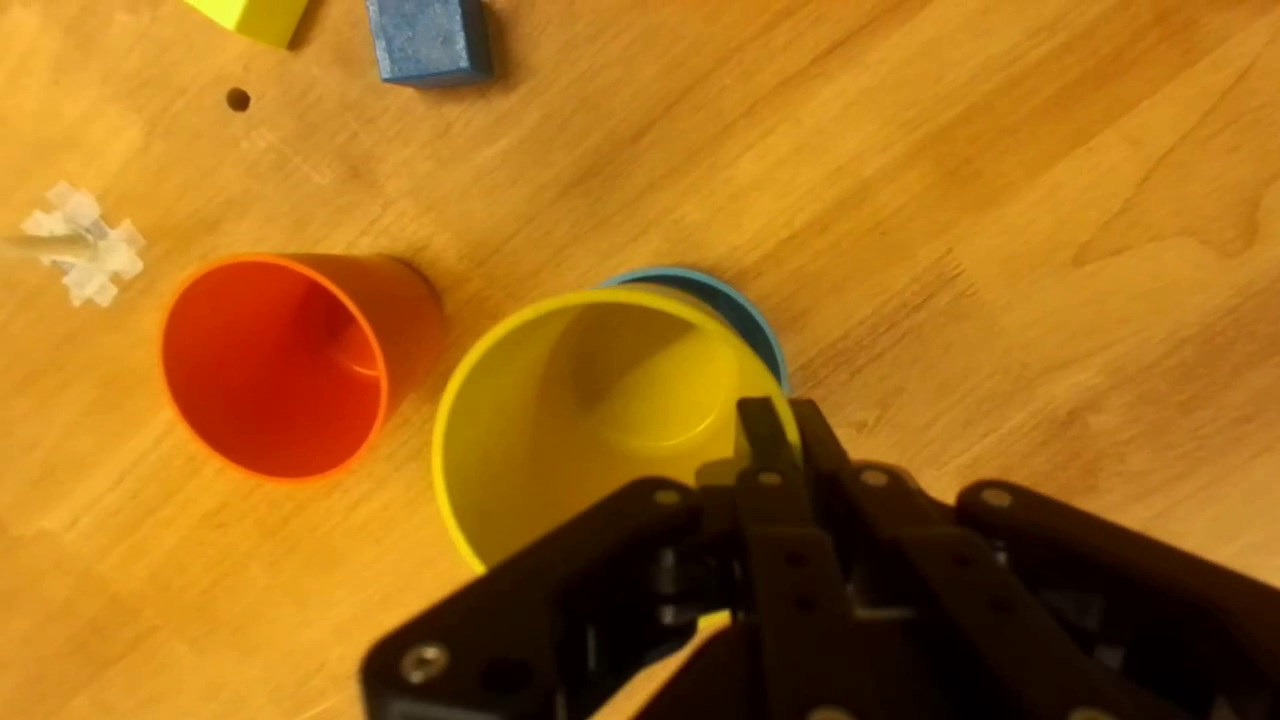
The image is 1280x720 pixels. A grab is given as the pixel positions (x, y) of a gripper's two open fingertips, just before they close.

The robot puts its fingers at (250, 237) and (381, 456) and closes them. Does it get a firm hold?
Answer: Yes

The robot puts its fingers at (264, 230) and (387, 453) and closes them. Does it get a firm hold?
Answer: Yes

